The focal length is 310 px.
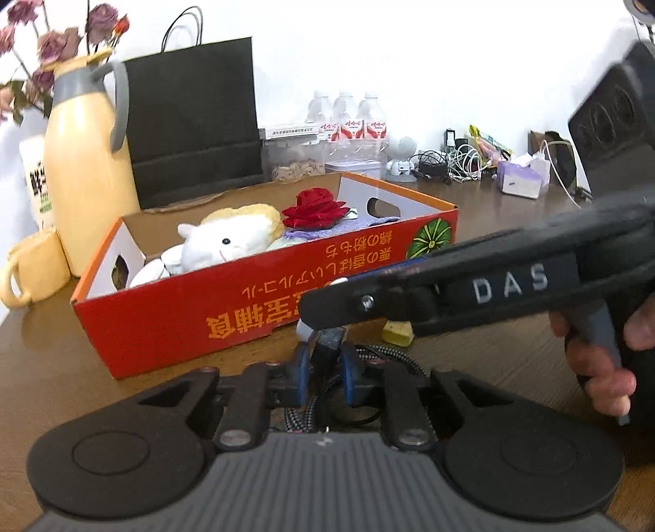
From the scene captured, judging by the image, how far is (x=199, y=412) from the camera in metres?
0.07

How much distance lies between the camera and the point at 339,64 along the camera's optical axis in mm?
597

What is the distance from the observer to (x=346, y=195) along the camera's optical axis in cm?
44.1

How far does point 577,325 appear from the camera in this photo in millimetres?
99

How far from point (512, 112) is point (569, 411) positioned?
44.76 inches

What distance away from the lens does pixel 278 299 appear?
21.6cm

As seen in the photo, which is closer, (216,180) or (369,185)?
(369,185)

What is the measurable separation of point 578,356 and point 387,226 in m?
0.17

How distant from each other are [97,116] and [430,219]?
1.384 feet

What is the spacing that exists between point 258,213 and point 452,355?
20.5 centimetres

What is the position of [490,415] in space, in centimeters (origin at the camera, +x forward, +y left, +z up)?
(6.2, -4.1, -3.5)

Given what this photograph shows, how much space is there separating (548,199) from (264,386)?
81.2 cm

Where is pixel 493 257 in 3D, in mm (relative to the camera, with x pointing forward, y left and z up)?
(69, -42, 4)

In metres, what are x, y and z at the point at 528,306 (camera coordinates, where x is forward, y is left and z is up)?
(0.066, -0.052, -0.009)

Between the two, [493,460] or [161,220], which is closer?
[493,460]

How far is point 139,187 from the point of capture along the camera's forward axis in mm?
448

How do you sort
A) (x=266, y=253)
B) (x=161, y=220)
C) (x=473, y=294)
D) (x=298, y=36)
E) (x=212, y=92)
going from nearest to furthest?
(x=473, y=294) → (x=266, y=253) → (x=161, y=220) → (x=212, y=92) → (x=298, y=36)

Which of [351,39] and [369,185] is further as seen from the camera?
[351,39]

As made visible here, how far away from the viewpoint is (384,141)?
0.67m

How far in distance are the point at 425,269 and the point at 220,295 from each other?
0.15m

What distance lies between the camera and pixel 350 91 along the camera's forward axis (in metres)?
0.61

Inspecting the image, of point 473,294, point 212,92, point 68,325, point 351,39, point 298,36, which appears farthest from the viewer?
point 351,39

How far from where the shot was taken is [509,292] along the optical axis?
68 mm
